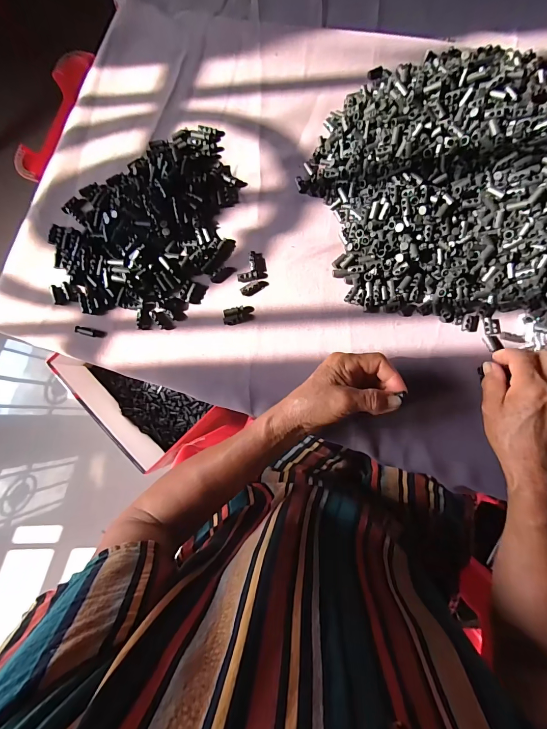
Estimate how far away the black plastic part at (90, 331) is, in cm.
40.4
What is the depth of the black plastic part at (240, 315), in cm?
39.8
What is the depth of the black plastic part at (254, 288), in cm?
40.2
